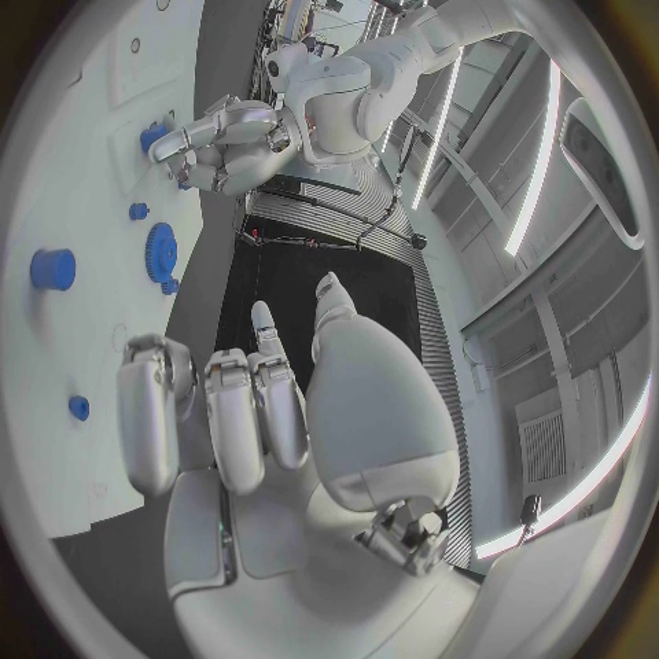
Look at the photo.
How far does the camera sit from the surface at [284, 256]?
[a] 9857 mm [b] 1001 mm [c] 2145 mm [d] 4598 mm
[b]
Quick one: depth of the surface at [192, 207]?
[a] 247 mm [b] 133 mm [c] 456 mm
[a]
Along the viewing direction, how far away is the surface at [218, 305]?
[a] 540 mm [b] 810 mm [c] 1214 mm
[a]
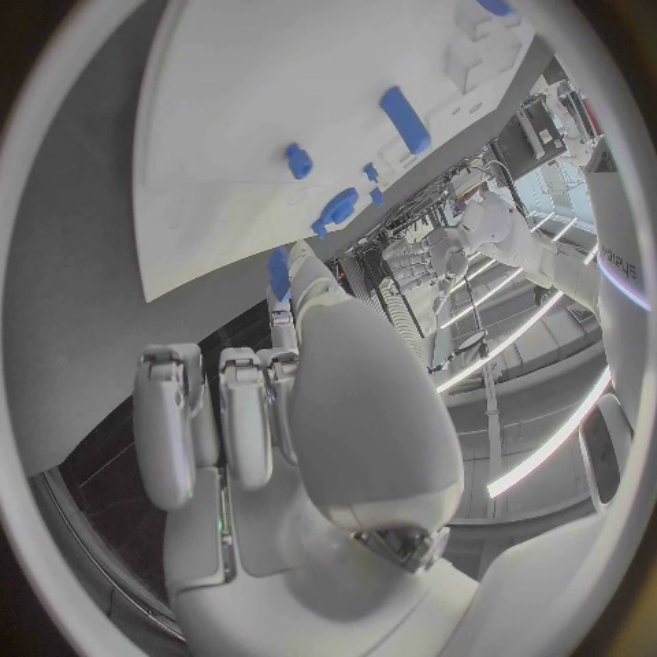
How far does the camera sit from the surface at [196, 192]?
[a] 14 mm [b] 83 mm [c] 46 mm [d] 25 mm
[b]
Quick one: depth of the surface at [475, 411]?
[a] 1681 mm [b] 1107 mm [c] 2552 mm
[c]
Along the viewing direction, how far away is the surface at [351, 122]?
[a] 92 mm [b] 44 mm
[a]
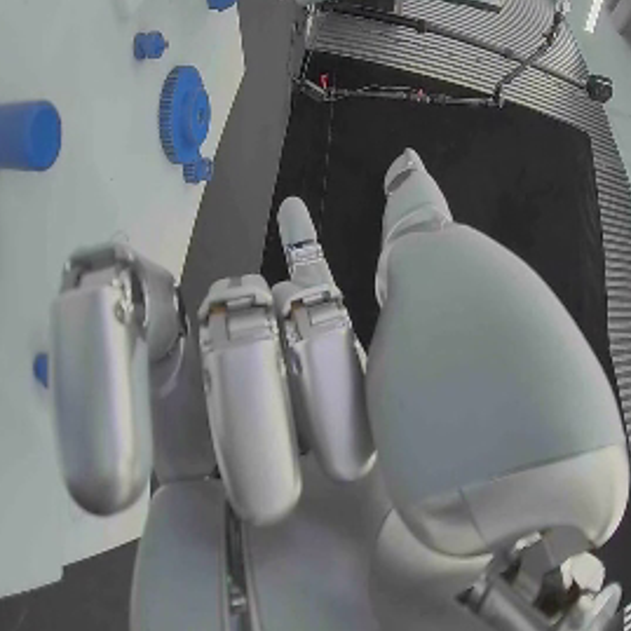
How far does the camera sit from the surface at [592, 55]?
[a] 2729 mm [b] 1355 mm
[b]
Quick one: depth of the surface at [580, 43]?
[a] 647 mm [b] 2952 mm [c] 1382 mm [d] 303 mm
[c]
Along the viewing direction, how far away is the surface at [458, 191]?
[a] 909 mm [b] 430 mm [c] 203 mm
[a]
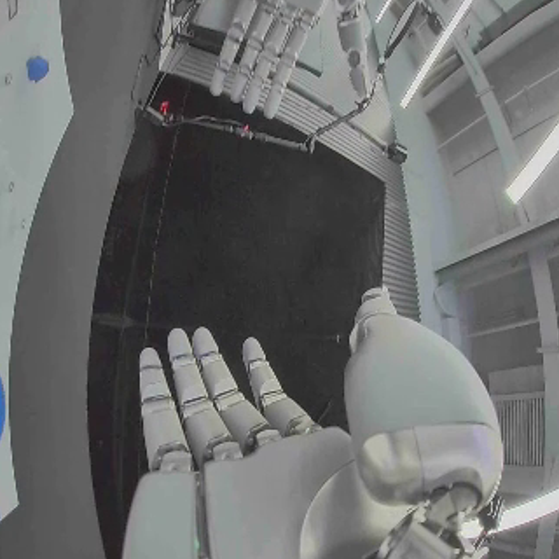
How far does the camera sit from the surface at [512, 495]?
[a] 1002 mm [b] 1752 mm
[a]
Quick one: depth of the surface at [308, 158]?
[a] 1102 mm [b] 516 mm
[a]
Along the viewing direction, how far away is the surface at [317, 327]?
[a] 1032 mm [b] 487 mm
[a]
